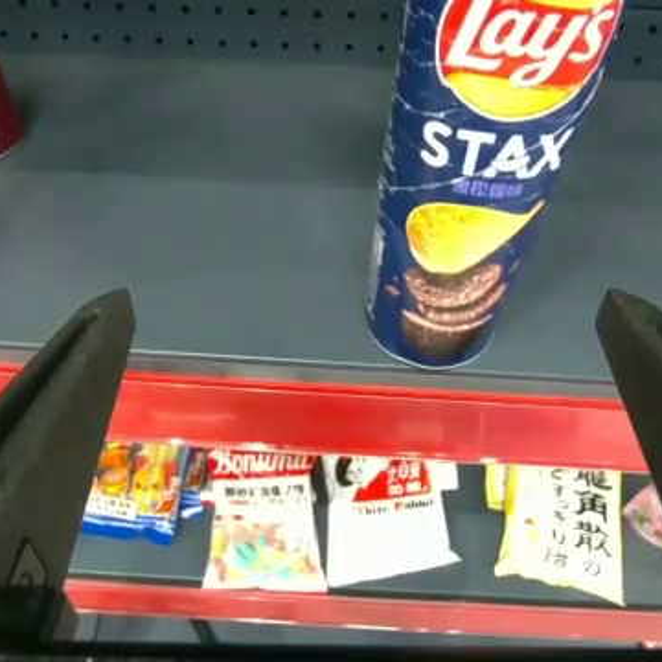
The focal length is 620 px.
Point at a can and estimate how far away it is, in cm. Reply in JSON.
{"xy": [499, 63], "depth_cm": 18.1}
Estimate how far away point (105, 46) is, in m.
0.491
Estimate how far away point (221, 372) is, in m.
0.298
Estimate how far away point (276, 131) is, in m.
0.429
